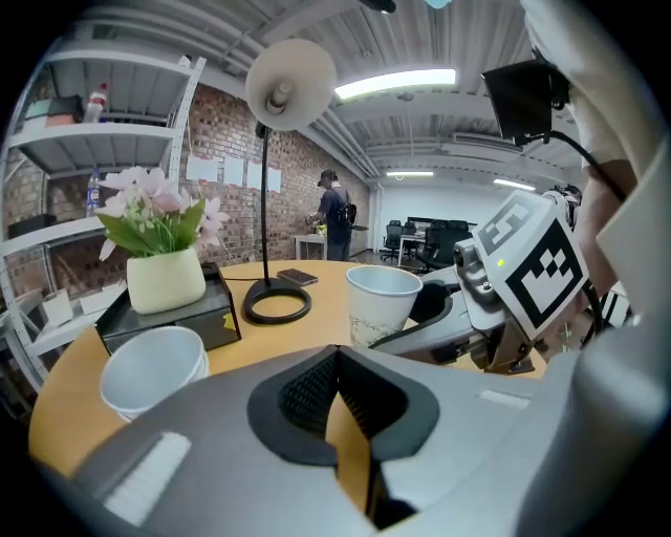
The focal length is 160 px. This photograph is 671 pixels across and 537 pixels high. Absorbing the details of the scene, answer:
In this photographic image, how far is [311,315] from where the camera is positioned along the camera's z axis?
29.9 centimetres

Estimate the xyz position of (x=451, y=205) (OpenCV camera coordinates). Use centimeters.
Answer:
(329.1, -179.1, 368.4)

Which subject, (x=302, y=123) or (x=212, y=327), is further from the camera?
(x=302, y=123)

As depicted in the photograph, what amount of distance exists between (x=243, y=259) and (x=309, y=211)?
4.455 feet

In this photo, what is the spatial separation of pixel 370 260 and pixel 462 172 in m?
3.608

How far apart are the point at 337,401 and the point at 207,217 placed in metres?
0.341

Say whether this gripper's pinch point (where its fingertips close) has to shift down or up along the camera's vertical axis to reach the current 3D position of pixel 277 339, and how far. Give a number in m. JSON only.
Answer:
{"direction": "down", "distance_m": 0.056}

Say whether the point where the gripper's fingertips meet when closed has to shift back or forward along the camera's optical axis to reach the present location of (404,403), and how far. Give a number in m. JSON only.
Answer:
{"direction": "back", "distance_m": 0.063}

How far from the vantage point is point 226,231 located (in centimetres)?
135.9

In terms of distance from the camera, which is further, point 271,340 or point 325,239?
point 325,239

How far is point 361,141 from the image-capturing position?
2912mm

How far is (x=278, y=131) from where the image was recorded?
5.193 feet

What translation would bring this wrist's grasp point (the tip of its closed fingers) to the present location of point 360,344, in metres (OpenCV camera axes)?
(0.019, 0.025, 0.043)

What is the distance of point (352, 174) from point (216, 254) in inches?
147.33

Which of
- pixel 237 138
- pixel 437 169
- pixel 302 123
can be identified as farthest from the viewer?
pixel 437 169

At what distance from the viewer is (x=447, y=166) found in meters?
3.230

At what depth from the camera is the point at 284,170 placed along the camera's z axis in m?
1.848

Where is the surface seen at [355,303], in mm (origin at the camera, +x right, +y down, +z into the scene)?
(19, 32, 140)

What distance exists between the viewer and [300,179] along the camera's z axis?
2146mm

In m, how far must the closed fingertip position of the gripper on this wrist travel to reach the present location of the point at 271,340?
0.163

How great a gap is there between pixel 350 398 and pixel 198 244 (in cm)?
30.8

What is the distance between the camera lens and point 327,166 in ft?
8.849

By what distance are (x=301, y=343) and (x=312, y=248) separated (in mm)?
2570

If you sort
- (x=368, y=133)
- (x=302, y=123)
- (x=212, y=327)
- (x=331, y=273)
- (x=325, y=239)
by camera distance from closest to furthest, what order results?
(x=212, y=327), (x=302, y=123), (x=331, y=273), (x=325, y=239), (x=368, y=133)

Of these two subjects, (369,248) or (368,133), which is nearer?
(368,133)

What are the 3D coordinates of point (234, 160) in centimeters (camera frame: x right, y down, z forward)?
(-99.7, -107.5, 124.2)

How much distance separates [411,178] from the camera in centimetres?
394.8
